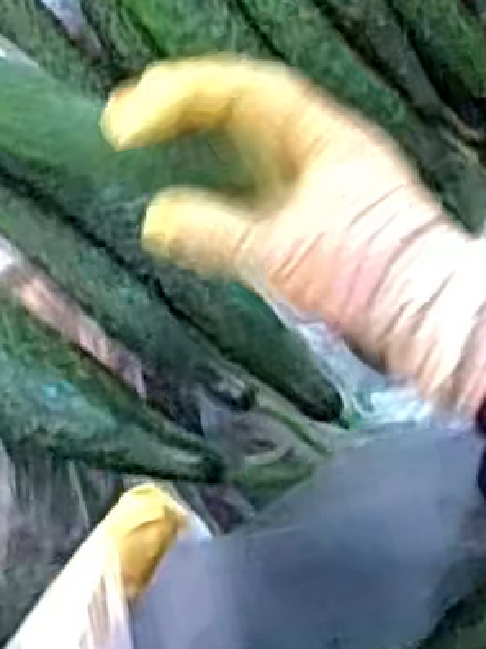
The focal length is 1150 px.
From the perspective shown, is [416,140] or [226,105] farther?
[416,140]

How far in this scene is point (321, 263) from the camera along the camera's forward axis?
40.0 cm

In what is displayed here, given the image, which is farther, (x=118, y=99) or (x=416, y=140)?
(x=416, y=140)

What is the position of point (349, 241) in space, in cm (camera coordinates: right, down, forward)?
(3.6, -2.9, 39.9)

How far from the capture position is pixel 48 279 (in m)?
0.560

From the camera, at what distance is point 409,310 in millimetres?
402

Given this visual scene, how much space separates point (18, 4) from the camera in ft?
2.049

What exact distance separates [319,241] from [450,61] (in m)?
0.264

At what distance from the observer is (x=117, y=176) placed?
547mm

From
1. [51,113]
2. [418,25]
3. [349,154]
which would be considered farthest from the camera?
[418,25]

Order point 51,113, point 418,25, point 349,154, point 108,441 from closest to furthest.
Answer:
1. point 349,154
2. point 108,441
3. point 51,113
4. point 418,25

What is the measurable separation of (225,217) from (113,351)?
16.8 centimetres

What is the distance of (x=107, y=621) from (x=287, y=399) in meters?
0.222

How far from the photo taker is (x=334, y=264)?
0.400 metres

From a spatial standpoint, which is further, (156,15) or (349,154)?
(156,15)

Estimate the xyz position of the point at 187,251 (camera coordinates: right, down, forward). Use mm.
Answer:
(-20, -27, 421)

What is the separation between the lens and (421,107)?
0.617 m

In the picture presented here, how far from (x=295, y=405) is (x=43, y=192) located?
0.160 m

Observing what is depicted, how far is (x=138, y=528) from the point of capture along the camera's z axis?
34.0cm

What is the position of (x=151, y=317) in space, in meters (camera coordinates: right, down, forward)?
(-0.043, -0.004, 0.540)

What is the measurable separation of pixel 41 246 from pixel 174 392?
0.097 metres

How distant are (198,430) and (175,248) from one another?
13.2cm

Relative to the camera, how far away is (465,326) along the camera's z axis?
39.5 centimetres
